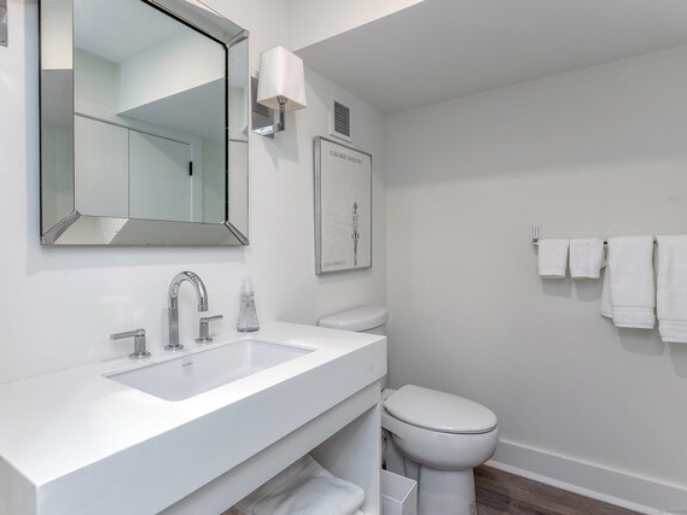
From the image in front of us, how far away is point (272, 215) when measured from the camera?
1.59 meters

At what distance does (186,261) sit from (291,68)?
803mm

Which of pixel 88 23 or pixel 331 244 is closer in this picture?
pixel 88 23

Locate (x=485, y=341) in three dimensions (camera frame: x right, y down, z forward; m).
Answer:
(0.75, 0.45, 2.10)

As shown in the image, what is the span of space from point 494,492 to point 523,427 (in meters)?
0.35

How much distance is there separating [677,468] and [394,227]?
1678 millimetres

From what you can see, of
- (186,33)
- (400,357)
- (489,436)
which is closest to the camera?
(186,33)

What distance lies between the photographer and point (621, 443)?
1.78m

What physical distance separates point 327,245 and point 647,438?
162 cm

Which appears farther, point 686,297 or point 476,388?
point 476,388

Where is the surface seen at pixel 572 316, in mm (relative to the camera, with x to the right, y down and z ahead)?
(1075, 277, 1878)

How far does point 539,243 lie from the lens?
74.2 inches

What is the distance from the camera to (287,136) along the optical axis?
1.67m

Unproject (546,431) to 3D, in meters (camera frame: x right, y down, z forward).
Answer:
(0.98, 0.84, 1.94)

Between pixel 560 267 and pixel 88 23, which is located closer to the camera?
pixel 88 23

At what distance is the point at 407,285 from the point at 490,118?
1.01m

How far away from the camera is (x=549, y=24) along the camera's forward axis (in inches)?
58.5

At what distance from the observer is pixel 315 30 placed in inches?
62.8

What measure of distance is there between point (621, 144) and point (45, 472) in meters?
2.20

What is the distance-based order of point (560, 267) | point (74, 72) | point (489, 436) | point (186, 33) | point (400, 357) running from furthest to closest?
1. point (400, 357)
2. point (560, 267)
3. point (489, 436)
4. point (186, 33)
5. point (74, 72)

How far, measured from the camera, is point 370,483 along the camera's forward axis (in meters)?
1.30

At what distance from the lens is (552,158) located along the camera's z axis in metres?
1.92

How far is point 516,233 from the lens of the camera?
6.61 feet
